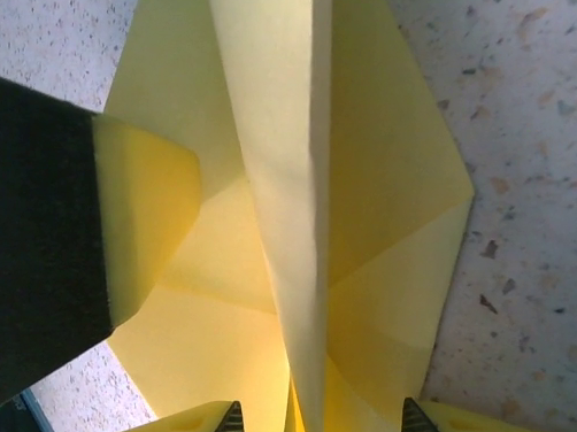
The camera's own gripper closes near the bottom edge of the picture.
the paper at [295, 306] less than 1.4 centimetres from the end effector fingertips
Answer yes or no.
Answer:
No
